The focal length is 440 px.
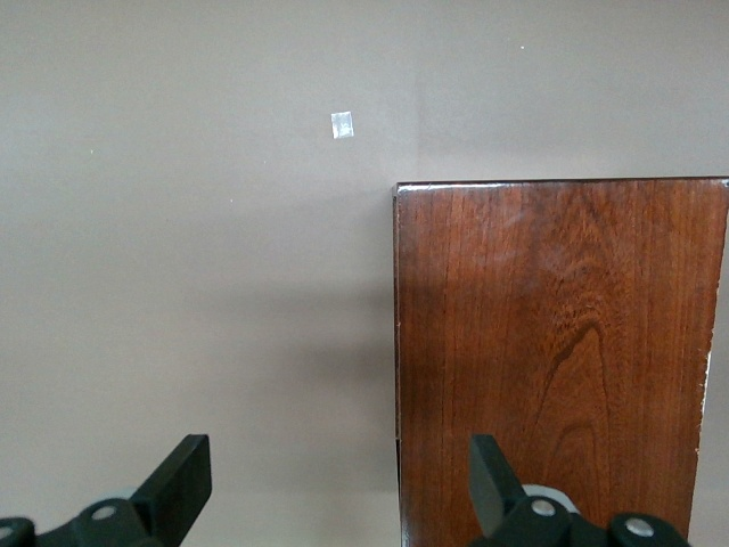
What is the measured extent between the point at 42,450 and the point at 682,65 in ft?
3.177

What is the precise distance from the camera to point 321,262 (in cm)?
56.1

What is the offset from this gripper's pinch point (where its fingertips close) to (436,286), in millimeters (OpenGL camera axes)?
(65, 56, -188)

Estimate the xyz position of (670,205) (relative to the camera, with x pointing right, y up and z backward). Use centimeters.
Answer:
(23.2, 5.6, -33.6)

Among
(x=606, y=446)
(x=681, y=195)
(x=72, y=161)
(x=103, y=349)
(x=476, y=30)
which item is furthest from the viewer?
(x=103, y=349)

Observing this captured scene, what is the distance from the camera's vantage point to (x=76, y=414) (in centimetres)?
61.0

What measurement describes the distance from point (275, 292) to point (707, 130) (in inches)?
22.08

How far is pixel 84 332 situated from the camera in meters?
0.587

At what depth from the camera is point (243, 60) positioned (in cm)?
51.9

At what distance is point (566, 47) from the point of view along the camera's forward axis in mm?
508

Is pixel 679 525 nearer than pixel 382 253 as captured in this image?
Yes

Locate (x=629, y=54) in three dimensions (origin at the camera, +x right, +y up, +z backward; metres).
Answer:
(0.303, 0.260, -0.507)

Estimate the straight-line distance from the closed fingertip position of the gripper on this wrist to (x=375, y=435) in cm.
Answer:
46.6

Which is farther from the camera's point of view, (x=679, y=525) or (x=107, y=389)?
(x=107, y=389)

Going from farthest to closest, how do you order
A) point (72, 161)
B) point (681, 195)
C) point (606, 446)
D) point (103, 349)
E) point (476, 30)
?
point (103, 349)
point (72, 161)
point (476, 30)
point (606, 446)
point (681, 195)

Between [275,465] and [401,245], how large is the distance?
0.424m

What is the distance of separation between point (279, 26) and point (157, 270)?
335mm

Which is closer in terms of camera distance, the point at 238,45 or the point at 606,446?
the point at 606,446

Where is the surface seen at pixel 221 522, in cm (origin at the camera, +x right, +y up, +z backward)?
(-21.2, -35.4, -63.5)

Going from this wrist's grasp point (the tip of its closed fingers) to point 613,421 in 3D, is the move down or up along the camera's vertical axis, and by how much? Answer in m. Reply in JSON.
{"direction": "down", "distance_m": 0.059}

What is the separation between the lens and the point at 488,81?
517 millimetres

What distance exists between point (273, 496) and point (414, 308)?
42.9 centimetres

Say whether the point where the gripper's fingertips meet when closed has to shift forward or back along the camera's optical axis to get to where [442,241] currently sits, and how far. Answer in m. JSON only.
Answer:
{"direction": "forward", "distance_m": 0.181}

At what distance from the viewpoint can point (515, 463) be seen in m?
0.381

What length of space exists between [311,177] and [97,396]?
422 mm

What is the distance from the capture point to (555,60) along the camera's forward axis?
0.511 metres

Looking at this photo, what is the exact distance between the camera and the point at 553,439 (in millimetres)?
376
